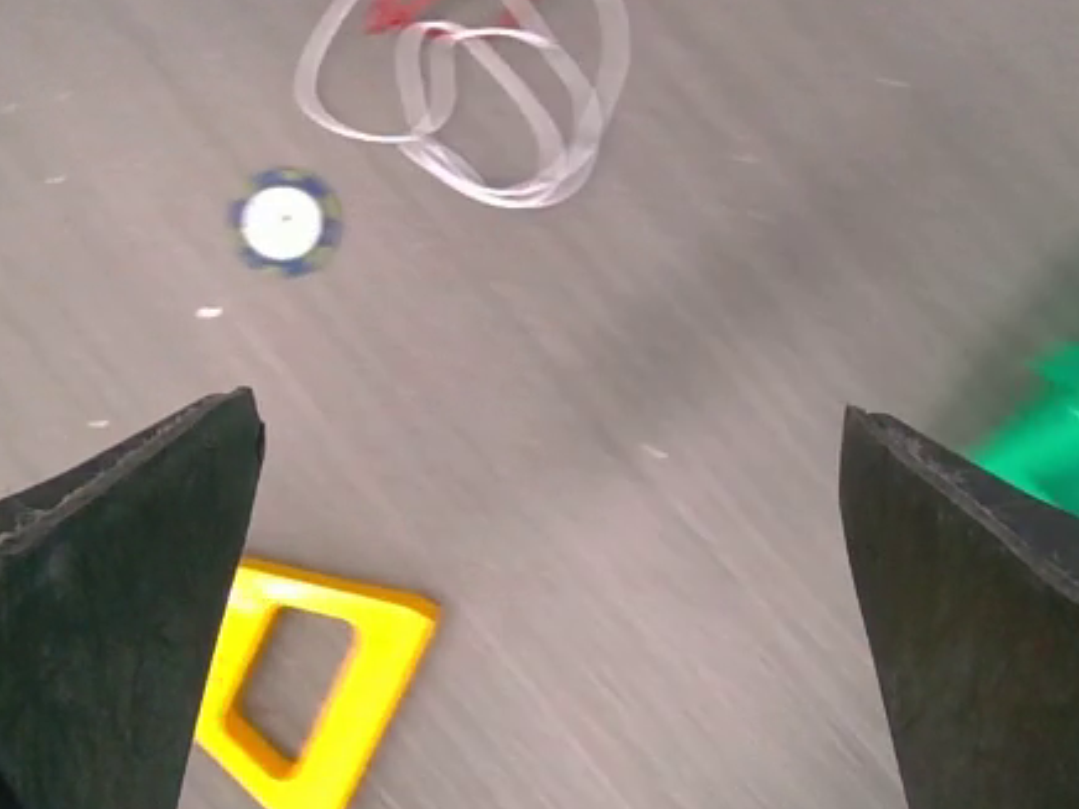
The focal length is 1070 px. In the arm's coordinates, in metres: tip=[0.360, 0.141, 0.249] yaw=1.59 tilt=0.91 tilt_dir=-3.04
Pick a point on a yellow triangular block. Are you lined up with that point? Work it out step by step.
Yellow triangular block: at (300, 785)
Spot straight below the gripper: (629, 371)
Error right in the picture ~ -0.118 m
Error up in the picture ~ -0.150 m
Picture right, in the arm's axes = (cos(yaw), sin(yaw)) = (cos(1.59), sin(1.59)) = (-0.019, 1.000)
Picture up, in the arm's axes = (-sin(yaw), cos(yaw)) = (-1.000, -0.019)
Move = error right * picture right + error up * picture up = -0.118 * (-0.019, 1.000) + (-0.150) * (-1.000, -0.019) = (0.152, -0.115) m
New position = tip + move = (0.360, 0.141) + (0.152, -0.115) = (0.512, 0.026) m
Length of the move = sqrt(0.152**2 + (-0.115)**2) = 0.191 m
Lined up (within 0.02 m)? 0.191 >= 0.02, so no
